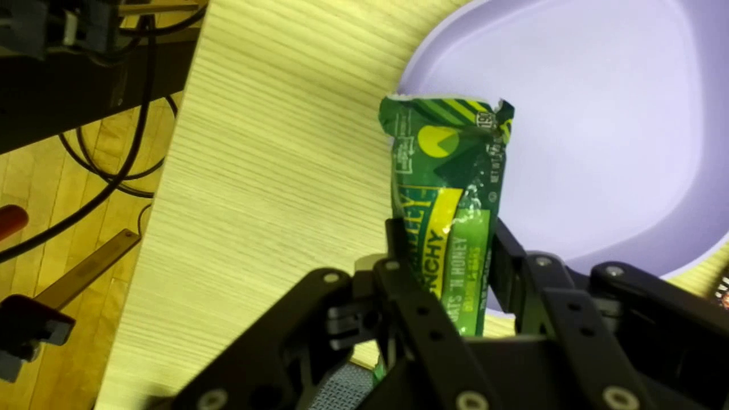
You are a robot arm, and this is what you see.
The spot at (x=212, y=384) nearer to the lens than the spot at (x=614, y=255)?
yes
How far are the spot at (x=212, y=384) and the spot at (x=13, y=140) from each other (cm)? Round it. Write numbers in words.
thirty-seven centimetres
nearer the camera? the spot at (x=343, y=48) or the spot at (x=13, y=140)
the spot at (x=343, y=48)
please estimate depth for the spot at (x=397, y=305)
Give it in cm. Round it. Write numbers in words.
ten centimetres
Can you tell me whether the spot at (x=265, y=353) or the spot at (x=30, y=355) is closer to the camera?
the spot at (x=265, y=353)
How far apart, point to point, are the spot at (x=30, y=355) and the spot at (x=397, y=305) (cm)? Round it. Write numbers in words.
twenty-seven centimetres
